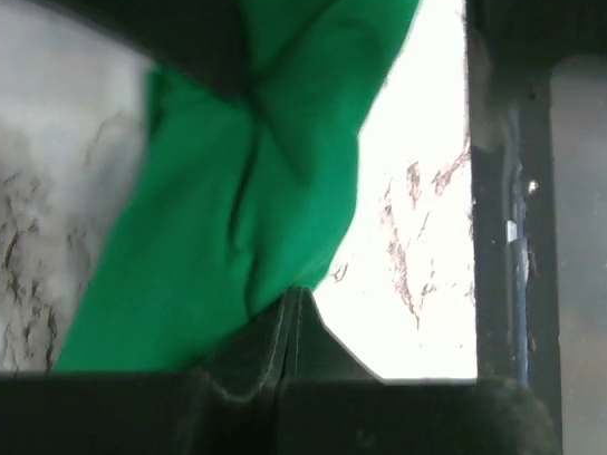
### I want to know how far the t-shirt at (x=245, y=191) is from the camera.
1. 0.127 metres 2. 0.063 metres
1.

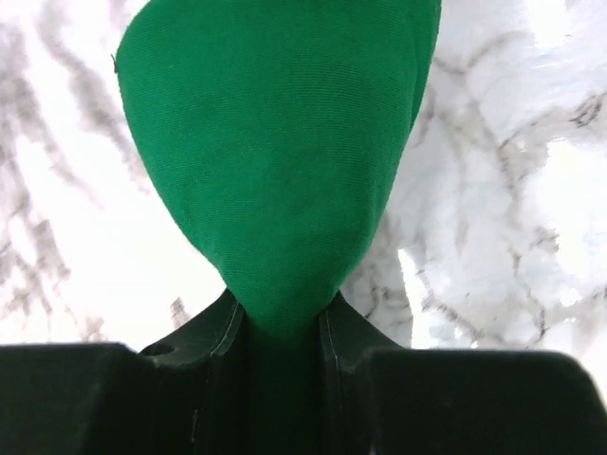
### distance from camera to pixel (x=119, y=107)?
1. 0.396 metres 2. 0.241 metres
2.

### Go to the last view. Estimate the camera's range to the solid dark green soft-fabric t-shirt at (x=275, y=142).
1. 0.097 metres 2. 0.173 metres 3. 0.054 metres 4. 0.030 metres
1.

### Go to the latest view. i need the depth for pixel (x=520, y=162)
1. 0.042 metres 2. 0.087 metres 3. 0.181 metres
3.

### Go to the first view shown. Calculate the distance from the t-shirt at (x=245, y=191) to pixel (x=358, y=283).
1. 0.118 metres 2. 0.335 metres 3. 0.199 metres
1.

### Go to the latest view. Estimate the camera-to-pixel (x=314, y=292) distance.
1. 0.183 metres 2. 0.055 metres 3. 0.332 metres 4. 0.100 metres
4.

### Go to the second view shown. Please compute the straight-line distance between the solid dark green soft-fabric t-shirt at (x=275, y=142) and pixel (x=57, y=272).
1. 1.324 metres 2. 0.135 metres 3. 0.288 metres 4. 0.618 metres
3.

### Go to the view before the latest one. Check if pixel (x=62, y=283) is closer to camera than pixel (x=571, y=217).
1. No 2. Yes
2.

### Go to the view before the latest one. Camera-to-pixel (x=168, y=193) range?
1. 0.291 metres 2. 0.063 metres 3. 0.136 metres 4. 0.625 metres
3.

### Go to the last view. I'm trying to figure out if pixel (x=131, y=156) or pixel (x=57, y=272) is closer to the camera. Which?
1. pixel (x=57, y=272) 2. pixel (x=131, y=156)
2.

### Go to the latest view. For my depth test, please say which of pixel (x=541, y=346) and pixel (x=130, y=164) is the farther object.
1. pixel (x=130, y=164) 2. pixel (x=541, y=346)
1.

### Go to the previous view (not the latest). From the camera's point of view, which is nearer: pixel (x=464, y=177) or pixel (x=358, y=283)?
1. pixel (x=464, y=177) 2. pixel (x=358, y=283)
2.

